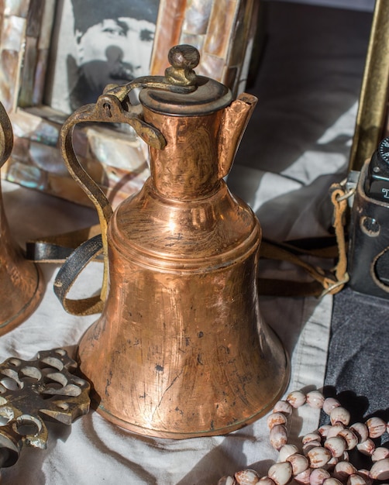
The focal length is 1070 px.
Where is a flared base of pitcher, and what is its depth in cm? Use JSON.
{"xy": [199, 430], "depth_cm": 65.6}
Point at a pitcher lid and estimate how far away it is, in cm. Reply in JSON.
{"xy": [186, 77], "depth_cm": 58.9}
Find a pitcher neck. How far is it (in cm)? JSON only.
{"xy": [186, 156], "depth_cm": 59.9}
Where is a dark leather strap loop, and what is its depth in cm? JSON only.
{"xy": [73, 275], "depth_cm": 66.6}
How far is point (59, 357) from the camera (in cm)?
67.8
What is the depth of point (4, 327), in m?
0.730
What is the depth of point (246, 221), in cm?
64.2
